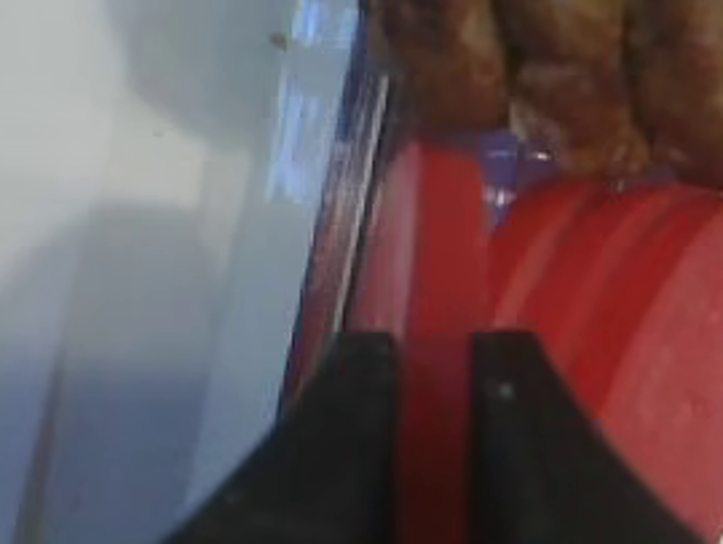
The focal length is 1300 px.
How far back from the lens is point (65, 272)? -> approximately 224 millimetres
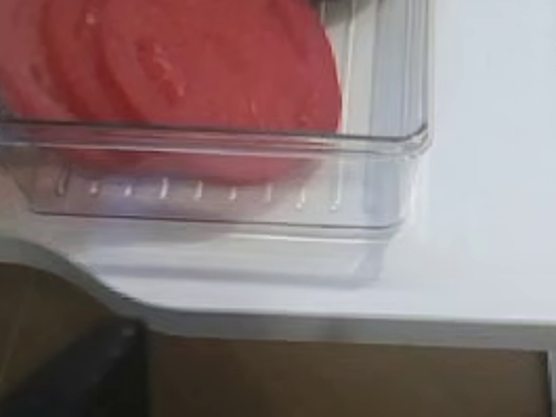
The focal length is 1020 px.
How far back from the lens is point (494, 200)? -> approximately 324 millimetres
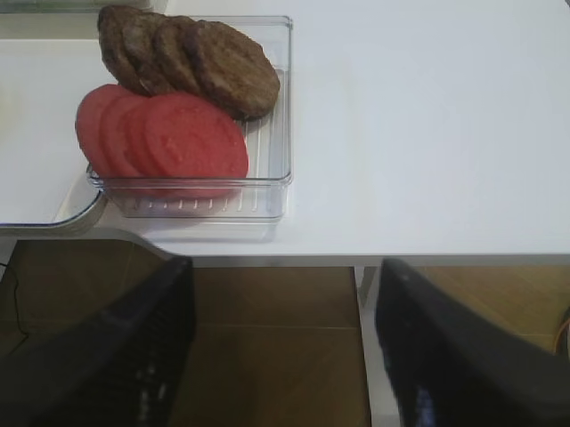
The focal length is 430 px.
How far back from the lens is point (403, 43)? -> approximately 452 millimetres
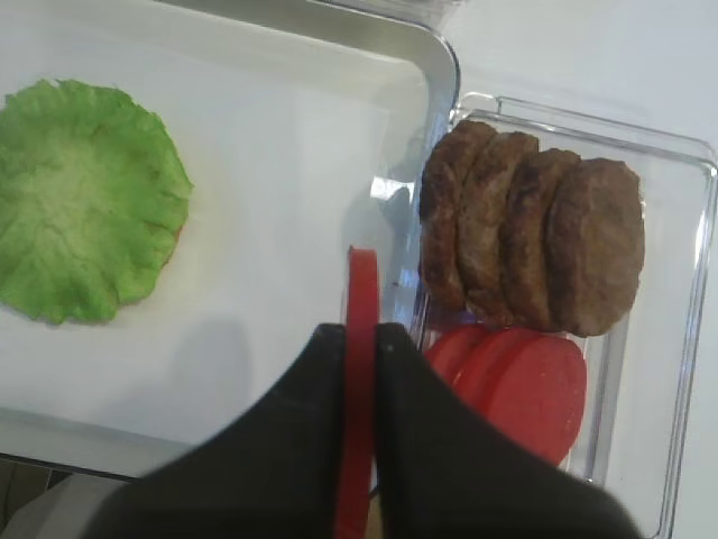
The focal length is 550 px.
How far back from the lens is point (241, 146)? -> approximately 301 millimetres
